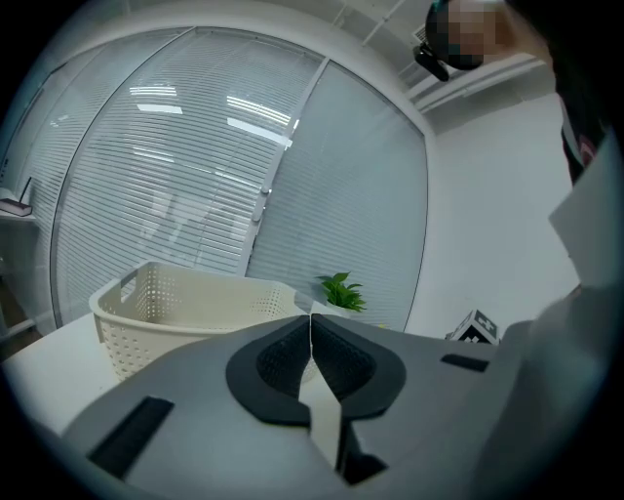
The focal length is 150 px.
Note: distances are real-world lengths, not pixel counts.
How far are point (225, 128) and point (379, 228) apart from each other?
0.85m

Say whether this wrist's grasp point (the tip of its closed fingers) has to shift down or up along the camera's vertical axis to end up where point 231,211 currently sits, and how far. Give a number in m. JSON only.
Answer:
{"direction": "up", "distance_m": 0.178}

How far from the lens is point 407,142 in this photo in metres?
0.88

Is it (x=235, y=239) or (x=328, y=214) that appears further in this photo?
(x=328, y=214)

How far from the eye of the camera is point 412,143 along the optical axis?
0.92 m

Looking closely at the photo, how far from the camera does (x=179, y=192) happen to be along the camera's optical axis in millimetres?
388

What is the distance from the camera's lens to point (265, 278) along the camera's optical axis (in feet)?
1.71

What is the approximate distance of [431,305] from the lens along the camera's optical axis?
84.5 centimetres

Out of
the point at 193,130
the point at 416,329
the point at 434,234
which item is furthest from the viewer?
the point at 434,234

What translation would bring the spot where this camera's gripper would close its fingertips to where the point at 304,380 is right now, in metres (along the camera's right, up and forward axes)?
(-0.020, -0.204, 0.117)

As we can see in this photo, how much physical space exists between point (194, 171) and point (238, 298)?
462 mm

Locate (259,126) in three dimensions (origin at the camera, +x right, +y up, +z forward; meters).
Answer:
(-0.210, 0.497, 0.484)

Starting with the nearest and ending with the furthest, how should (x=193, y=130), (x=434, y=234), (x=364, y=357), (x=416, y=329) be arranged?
(x=364, y=357), (x=193, y=130), (x=416, y=329), (x=434, y=234)

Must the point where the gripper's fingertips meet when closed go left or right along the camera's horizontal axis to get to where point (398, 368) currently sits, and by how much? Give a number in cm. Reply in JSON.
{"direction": "right", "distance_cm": 2.8}

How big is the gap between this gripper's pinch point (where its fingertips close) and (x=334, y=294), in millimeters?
444

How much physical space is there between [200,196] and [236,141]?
25.4cm

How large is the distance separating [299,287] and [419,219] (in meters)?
0.97

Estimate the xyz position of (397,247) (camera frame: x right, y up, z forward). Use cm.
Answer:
(51.4, 0.0, 80.3)

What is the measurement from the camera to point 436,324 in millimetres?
787

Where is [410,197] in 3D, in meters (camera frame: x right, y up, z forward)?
(0.683, 0.341, 0.865)

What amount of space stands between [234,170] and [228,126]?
20.7 cm

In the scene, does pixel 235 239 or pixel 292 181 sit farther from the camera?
pixel 292 181

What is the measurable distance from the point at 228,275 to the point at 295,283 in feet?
0.94

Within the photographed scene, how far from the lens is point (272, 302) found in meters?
0.42

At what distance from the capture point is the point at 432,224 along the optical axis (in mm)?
956

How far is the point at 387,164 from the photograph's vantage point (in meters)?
0.77

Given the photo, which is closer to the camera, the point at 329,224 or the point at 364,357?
the point at 364,357
